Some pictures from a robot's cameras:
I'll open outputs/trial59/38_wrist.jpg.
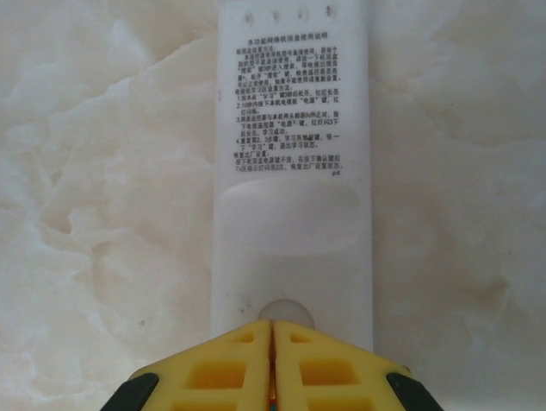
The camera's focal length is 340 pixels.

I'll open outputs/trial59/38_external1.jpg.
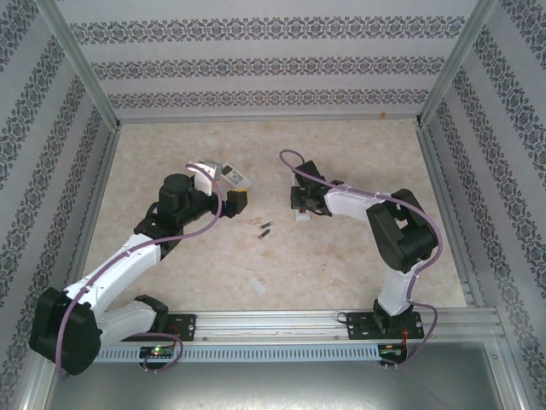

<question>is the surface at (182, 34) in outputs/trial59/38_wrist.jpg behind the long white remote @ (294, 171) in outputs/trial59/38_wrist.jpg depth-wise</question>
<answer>yes</answer>
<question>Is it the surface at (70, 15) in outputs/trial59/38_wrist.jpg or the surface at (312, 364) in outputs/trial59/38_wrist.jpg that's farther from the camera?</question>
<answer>the surface at (70, 15) in outputs/trial59/38_wrist.jpg</answer>
